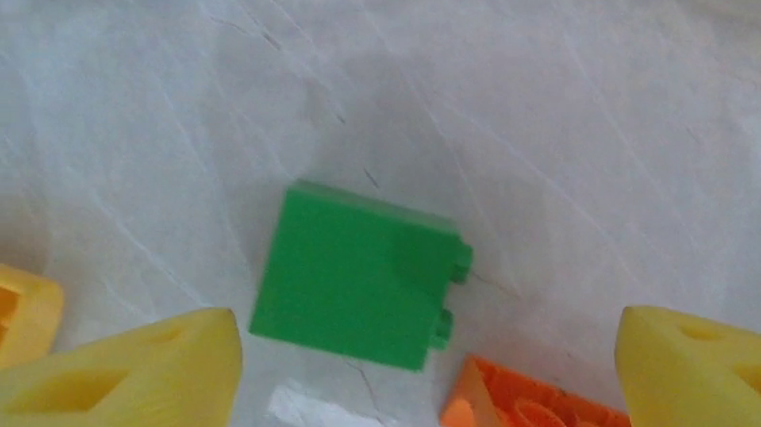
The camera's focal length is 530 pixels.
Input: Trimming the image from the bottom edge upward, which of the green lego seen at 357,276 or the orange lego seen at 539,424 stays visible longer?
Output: the green lego
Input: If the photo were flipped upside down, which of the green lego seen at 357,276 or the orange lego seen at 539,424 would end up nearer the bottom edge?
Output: the green lego
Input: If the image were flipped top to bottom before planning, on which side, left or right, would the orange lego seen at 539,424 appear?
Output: right
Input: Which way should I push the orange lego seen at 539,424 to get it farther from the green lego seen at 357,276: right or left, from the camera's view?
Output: right
